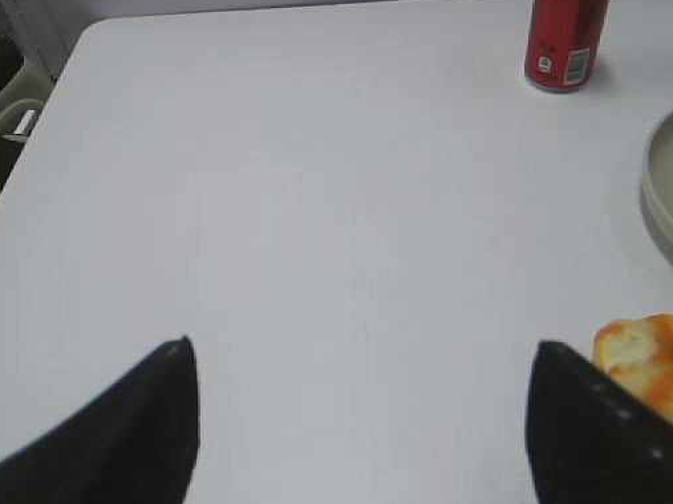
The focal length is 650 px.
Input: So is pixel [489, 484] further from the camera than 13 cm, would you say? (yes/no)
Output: yes
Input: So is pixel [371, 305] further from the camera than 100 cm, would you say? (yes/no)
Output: no
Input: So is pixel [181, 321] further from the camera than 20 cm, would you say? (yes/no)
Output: yes
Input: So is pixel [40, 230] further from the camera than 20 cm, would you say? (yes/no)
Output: yes
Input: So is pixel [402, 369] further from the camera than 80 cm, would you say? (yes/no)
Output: no
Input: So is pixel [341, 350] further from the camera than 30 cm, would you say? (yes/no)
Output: yes
